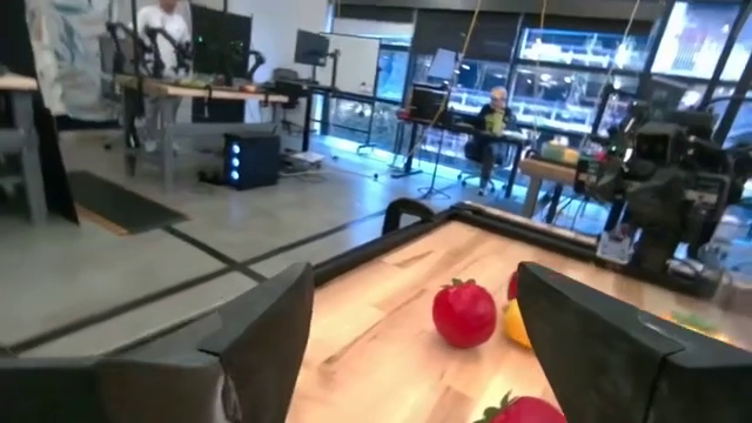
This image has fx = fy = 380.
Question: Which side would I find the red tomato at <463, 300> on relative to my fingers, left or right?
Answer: right

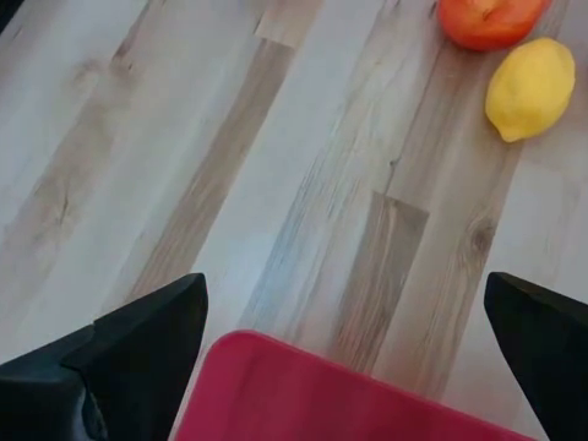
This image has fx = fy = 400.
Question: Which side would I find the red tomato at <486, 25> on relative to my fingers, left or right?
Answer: right

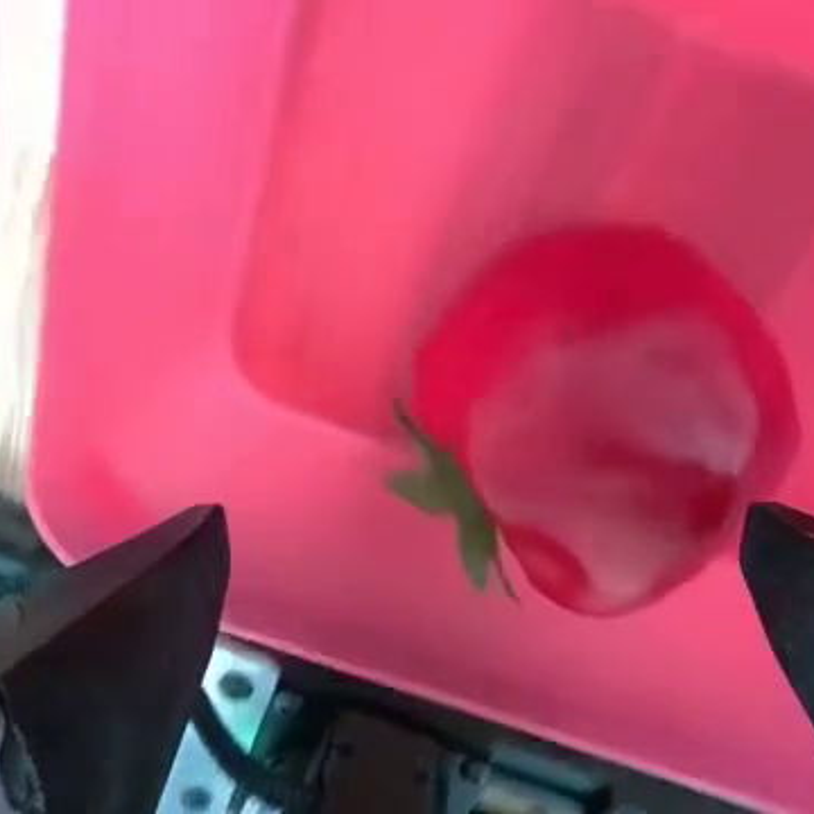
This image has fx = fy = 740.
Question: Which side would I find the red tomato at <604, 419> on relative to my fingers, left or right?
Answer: right

